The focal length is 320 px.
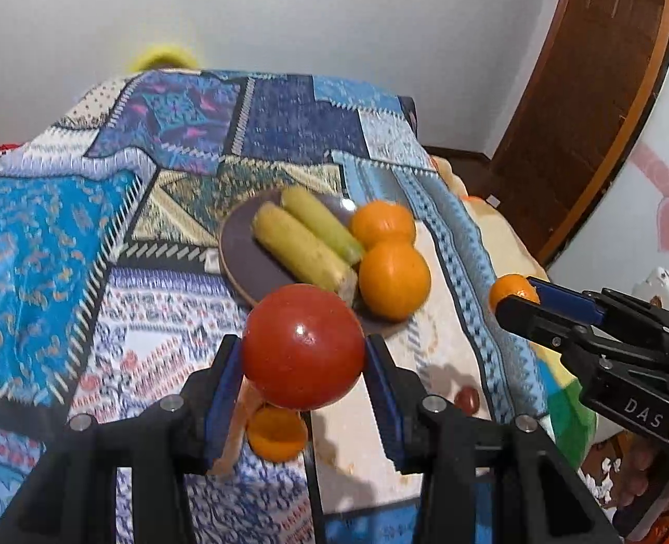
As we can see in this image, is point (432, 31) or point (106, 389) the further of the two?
point (432, 31)

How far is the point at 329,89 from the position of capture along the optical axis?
0.55 metres

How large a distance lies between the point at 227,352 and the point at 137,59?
1330 mm

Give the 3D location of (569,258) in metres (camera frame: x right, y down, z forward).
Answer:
(1.042, -0.047, 1.128)

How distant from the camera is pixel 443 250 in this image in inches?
14.51

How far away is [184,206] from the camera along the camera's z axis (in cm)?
30.7

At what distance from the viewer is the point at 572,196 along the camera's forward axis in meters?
1.53

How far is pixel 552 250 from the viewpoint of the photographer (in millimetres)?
1169

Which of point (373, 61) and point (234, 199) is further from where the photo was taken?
point (373, 61)

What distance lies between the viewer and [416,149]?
52.6 cm

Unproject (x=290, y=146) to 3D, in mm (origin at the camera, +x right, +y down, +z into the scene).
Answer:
(-63, -187, 448)

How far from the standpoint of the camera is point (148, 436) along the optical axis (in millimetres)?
60

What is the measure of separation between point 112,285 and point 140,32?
1.18 meters

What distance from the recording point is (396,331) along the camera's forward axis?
27.5cm

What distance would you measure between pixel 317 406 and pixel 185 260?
20.3 centimetres

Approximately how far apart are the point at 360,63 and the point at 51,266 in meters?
1.49

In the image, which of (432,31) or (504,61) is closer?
(432,31)

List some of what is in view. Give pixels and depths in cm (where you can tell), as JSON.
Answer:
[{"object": "dark plate", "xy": [241, 243], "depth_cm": 27.6}, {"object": "red tomato", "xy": [301, 345], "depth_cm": 10.5}, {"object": "wooden door", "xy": [590, 82]}, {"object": "dark red grape", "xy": [467, 398], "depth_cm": 23.8}, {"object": "small mandarin", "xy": [276, 433], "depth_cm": 17.0}, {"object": "patterned blue patchwork cover", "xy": [18, 248]}]
